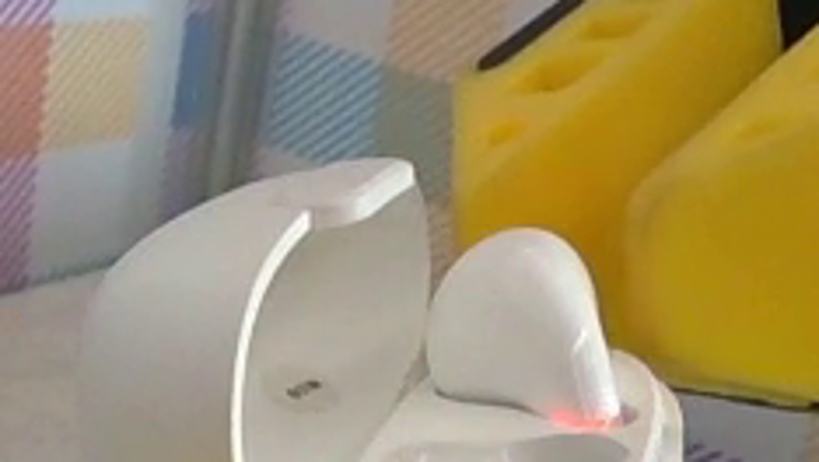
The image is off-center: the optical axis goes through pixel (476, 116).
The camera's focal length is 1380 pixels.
Locate the white earbud in 3D relative to the camera. Output x, y, z in inches, where the axes are x right, y up, z backward. Answer: (0.1, -0.6, -3.8)
